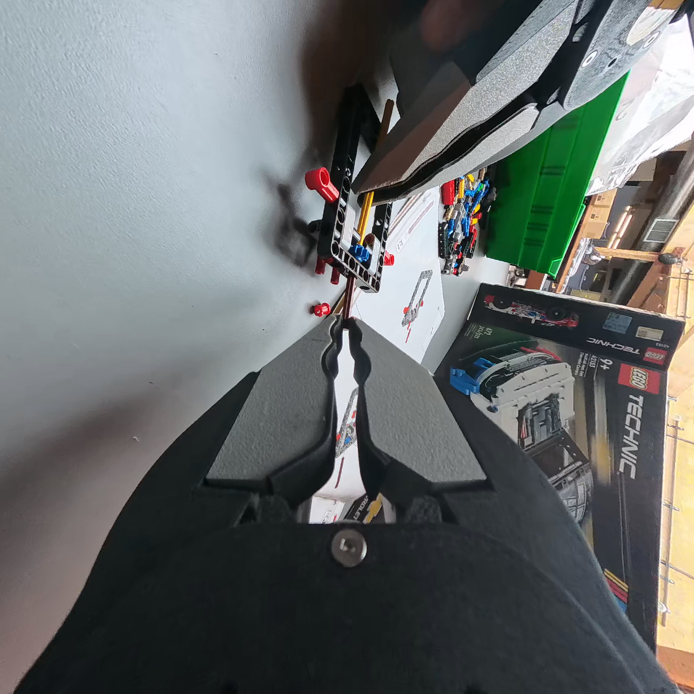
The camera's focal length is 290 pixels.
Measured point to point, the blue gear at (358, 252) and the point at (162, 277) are 9.0 cm apart.
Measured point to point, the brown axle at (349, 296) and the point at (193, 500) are 11.5 cm apart.
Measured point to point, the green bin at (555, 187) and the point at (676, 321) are 24.7 cm apart.
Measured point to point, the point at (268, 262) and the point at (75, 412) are 9.2 cm apart.
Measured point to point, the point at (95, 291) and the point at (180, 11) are 8.7 cm apart.
